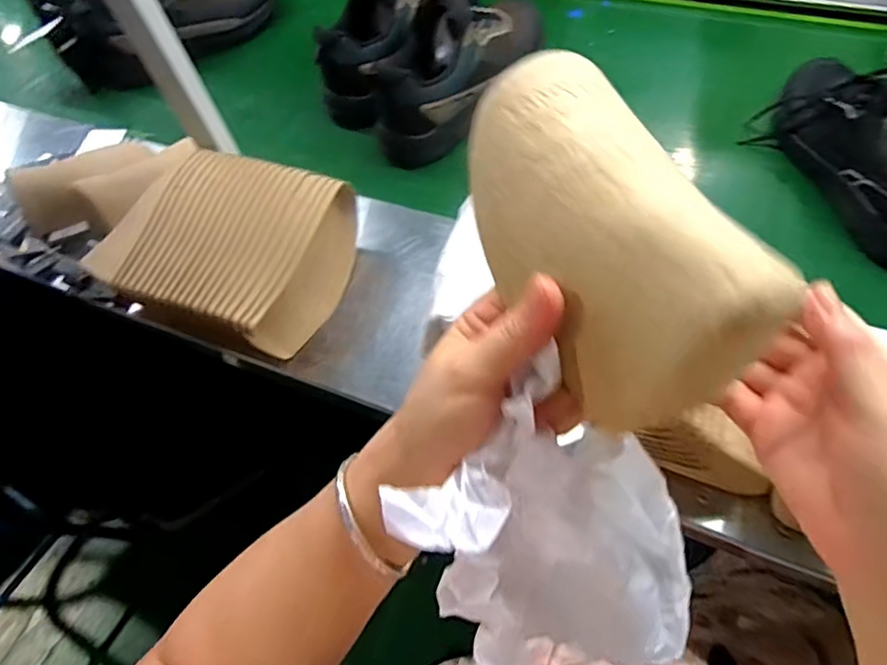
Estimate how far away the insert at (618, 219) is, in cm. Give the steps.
Opposite edges: (476, 108), (741, 376)
Real size ≈ 16.1 cm
Size in pixels = √((741 - 476)² + (376 - 108)²) = 377 px
Focal length ≈ 570 px
Depth = focal length × real size / size in pixels = 570 × 16.1 / 377 = 24.3 cm
